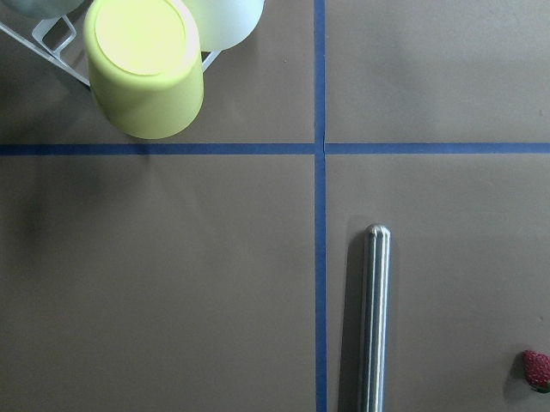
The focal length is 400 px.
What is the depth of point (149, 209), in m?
0.356
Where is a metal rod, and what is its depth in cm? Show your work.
Location: (376, 239)
Edge pixels: (362, 318), (386, 319)
Span in pixels = √((386 - 362)² + (319 - 318)²) = 24 px
Physical span ≈ 2.1 cm
Depth = focal length · physical span / span in pixels = 400 · 2.1 / 24 = 35.0 cm
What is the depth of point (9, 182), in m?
0.351
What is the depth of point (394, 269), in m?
0.363
